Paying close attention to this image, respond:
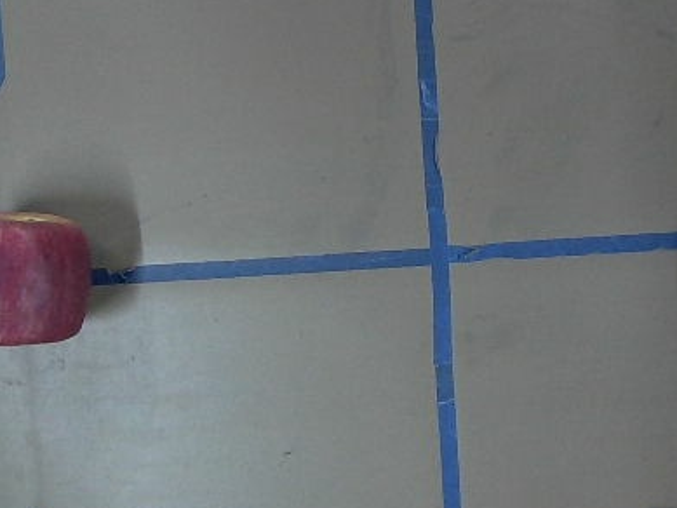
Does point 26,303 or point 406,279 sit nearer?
point 26,303

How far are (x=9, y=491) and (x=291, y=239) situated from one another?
0.739ft

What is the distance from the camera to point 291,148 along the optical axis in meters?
0.451

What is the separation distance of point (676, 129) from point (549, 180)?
0.244 feet

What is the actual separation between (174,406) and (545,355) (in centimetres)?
21.5

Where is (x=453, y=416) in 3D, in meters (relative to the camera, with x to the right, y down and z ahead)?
(0.066, 0.093, 0.463)

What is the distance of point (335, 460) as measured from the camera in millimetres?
468

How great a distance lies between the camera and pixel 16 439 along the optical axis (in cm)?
47.6

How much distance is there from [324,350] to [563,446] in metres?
0.147

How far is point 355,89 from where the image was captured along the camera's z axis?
1.464ft

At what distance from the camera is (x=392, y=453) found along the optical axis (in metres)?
0.466

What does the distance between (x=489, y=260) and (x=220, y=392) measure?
0.565ft

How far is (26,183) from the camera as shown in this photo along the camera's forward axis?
0.460 meters

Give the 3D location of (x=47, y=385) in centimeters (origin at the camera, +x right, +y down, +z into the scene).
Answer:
(-16.9, 7.7, 47.2)

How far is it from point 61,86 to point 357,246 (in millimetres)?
190

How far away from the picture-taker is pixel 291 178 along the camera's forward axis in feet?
1.486

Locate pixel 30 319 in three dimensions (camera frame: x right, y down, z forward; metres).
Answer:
(-0.156, 0.033, 0.410)

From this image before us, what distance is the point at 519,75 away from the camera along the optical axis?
442mm

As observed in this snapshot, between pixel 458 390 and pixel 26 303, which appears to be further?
pixel 458 390

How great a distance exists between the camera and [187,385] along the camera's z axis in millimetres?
468

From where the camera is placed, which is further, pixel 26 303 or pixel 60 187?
pixel 60 187
